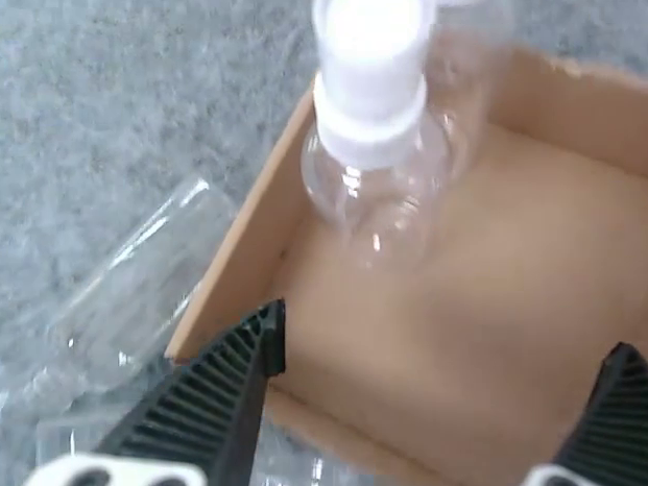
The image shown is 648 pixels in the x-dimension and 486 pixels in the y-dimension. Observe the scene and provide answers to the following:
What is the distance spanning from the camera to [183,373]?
0.329 feet

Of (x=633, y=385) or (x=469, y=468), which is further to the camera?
(x=469, y=468)

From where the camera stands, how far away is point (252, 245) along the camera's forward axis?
0.583 feet

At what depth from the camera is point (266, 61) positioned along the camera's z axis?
258mm

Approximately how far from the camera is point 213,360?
0.106 m

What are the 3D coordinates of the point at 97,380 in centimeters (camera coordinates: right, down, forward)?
(-10.1, 6.1, 21.4)

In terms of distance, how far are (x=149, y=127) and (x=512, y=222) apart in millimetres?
191

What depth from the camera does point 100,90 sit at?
0.268m

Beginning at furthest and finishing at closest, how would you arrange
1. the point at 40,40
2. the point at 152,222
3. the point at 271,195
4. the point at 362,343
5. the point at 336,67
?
the point at 40,40
the point at 152,222
the point at 362,343
the point at 271,195
the point at 336,67

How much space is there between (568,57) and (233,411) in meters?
0.232

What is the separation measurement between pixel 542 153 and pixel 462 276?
69mm

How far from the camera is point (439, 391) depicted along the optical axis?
191 mm

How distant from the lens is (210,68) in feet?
0.860

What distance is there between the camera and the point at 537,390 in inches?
7.28

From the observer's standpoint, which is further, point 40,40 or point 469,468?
point 40,40

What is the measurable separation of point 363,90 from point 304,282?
136 mm

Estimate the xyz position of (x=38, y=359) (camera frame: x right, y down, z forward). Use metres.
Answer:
(-0.132, 0.054, 0.221)
